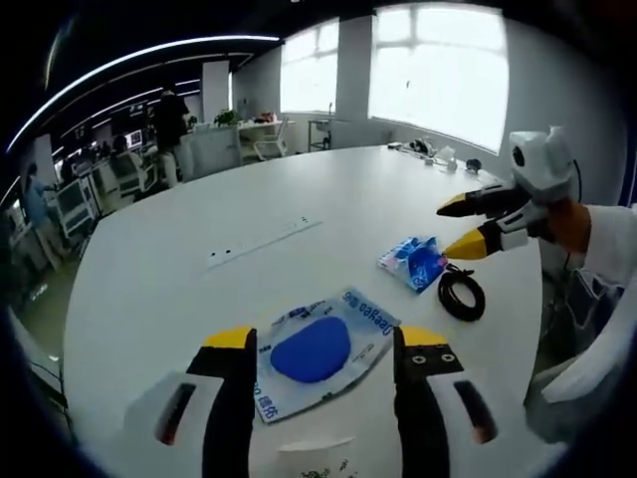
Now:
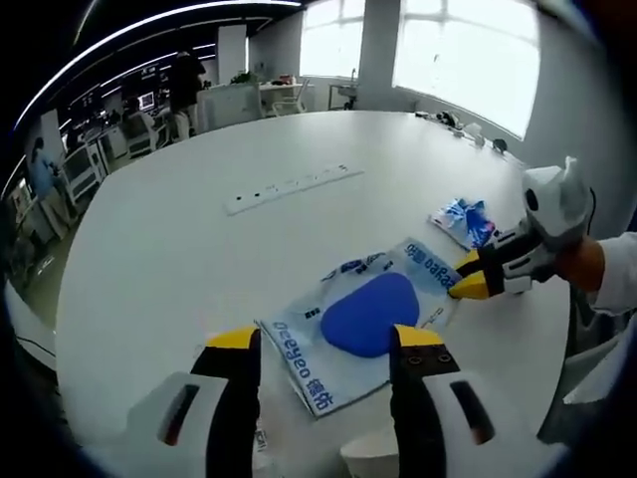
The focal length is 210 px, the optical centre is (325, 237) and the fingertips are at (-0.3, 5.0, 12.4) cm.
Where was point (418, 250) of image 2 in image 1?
[353, 297]
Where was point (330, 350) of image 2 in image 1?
[278, 375]
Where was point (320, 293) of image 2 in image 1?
[271, 334]
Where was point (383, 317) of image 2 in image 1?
[321, 352]
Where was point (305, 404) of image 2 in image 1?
[258, 413]
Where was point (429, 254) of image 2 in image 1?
[362, 299]
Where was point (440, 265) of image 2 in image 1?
[373, 308]
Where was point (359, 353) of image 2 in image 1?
[300, 378]
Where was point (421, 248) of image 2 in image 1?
[356, 295]
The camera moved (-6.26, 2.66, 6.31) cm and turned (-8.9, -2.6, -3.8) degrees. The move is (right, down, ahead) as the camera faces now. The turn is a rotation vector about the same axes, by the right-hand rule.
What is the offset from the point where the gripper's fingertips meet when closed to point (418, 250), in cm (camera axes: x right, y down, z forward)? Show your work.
Same point in image 1: (353, 297)
Lens distortion: too large to triangulate
Depth by eye ≈ 23.9 cm
Right of the camera ≈ 11.4 cm
Down from the camera ≈ 1.6 cm
From the fingertips = (right, down, depth) − fingertips = (11.4, 1.6, 23.9) − (-0.3, 5.0, 12.4) = (11.7, -3.4, 11.5) cm
Would closing now pinch that exact spot? no
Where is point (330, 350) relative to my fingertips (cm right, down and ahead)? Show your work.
Same point in image 1: (278, 375)
Lens distortion: too large to triangulate
Depth by eye ≈ 17.2 cm
Right of the camera ≈ 0.5 cm
Down from the camera ≈ 10.3 cm
From the fingertips = (right, down, depth) − fingertips = (0.5, 10.3, 17.2) − (-0.3, 5.0, 12.4) = (0.8, 5.3, 4.8) cm
Would closing now pinch that exact spot? no
